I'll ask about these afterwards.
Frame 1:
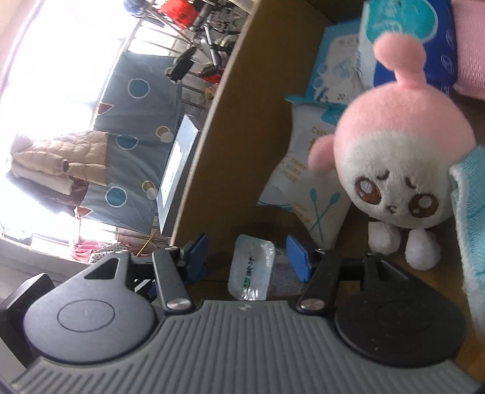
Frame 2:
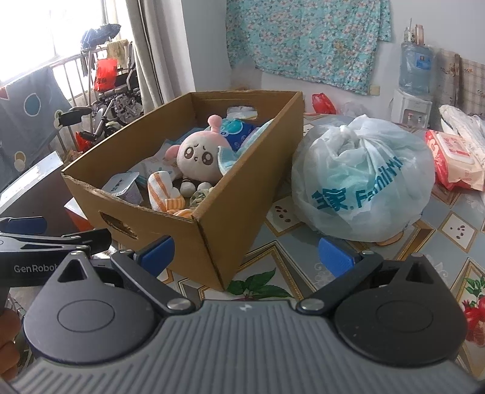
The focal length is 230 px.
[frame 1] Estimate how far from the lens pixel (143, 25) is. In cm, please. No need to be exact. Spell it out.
one hundred seventy centimetres
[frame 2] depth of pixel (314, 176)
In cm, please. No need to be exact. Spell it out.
twenty-four centimetres
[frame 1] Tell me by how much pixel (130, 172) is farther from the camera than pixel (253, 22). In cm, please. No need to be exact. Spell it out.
one hundred eighty-seven centimetres
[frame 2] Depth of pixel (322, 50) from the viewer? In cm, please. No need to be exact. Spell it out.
one hundred forty-five centimetres
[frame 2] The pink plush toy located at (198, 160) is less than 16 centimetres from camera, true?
no
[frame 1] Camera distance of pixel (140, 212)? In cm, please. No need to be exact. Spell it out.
two hundred twenty-two centimetres
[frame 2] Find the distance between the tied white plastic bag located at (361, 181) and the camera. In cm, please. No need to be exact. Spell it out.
twenty-one centimetres
